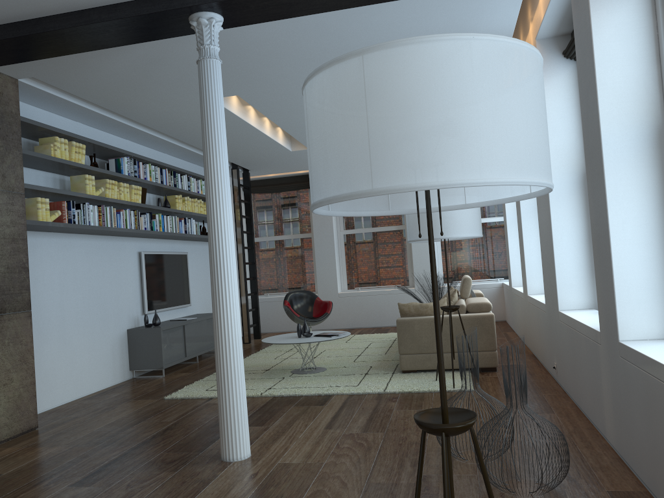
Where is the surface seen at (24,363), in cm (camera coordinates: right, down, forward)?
(-256, 95, 478)

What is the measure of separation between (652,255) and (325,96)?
236 cm

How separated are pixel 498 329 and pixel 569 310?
440 centimetres

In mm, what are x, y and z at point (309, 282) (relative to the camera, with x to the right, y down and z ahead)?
(-436, 651, 11215)

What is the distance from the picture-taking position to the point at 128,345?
23.0 ft

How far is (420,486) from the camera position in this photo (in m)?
1.76

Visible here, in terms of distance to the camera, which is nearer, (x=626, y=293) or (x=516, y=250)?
(x=626, y=293)

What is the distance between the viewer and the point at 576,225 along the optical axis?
4.83m

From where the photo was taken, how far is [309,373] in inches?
251

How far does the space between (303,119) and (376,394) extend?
3.49m

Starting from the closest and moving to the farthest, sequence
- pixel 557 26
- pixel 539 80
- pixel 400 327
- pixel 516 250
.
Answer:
1. pixel 539 80
2. pixel 557 26
3. pixel 400 327
4. pixel 516 250

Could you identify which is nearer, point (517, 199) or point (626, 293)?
point (517, 199)

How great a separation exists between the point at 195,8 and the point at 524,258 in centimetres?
479

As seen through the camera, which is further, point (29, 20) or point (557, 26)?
point (557, 26)

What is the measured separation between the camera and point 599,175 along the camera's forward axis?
321 centimetres

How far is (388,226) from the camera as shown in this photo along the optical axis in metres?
10.9

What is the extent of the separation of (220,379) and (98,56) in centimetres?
278

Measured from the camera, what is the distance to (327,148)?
1.51m

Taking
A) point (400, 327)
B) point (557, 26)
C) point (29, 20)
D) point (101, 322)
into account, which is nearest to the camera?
point (29, 20)

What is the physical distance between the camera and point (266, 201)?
11457 mm

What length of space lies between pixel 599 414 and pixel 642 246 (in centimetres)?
122

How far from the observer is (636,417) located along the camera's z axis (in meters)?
2.88

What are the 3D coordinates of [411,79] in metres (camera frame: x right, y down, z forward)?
(0.19, -0.41, 1.37)
